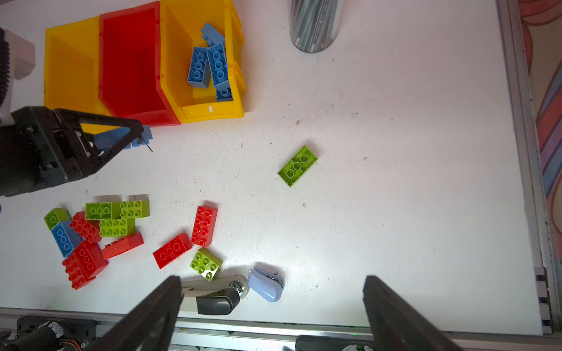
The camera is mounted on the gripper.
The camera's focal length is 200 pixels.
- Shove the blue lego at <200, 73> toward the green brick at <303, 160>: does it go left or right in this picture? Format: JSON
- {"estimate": "right"}
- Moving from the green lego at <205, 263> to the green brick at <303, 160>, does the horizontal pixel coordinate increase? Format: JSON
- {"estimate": "yes"}
